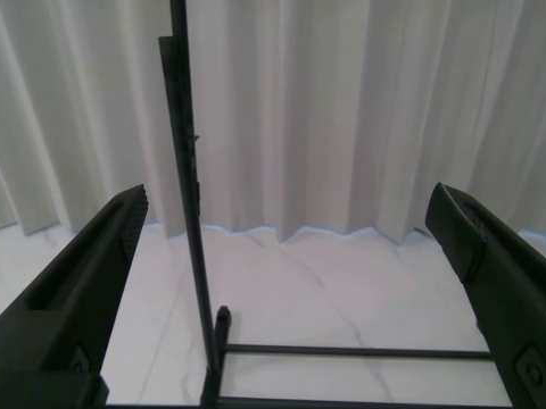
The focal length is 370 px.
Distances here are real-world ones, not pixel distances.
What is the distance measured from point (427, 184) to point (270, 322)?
2.326ft

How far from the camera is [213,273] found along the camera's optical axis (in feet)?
3.883

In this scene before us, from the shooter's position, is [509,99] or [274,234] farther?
[274,234]

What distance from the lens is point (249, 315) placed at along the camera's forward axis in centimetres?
104.3

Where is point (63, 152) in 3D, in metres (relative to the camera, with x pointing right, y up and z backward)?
(-0.730, 0.180, -1.254)

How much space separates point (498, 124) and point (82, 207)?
145.5 centimetres

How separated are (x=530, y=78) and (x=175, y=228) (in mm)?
1237

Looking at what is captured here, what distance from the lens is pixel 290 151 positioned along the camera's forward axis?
1232 mm

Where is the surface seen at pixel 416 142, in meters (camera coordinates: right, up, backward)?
(0.456, 0.196, -1.191)

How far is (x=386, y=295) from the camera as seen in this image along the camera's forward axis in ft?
3.687

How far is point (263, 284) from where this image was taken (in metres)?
1.156

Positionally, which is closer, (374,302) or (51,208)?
(374,302)

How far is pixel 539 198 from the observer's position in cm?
132.4

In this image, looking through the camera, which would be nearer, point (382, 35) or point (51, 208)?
point (382, 35)

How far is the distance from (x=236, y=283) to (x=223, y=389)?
366mm

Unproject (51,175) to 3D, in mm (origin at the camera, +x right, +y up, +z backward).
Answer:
(-781, 102, -1270)

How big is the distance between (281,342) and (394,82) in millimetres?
833

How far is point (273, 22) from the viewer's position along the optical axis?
105.8 centimetres

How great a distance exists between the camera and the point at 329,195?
1344mm

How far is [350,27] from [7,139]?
46.04 inches

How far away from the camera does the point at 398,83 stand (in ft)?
3.749
